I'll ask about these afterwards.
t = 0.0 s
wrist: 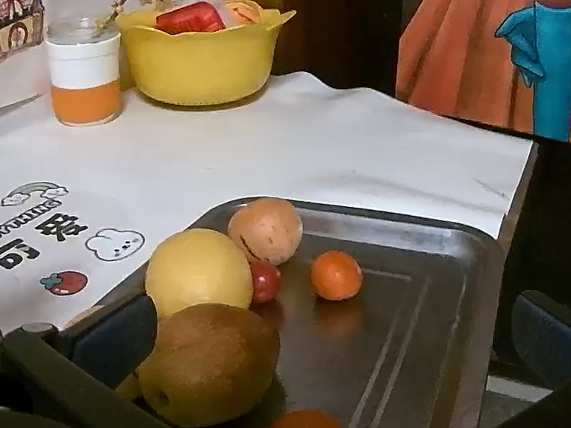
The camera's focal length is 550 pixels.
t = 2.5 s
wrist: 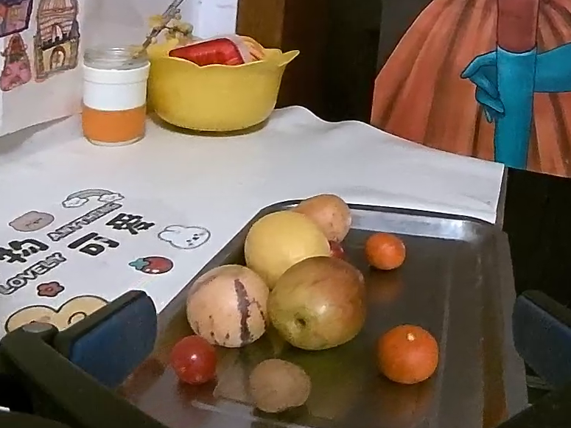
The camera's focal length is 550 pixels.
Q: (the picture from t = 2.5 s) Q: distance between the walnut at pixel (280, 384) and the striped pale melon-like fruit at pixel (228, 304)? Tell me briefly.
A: 5.8 centimeters or so.
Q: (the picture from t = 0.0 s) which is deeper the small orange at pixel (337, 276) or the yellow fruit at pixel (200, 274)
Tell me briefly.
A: The small orange is the farther one.
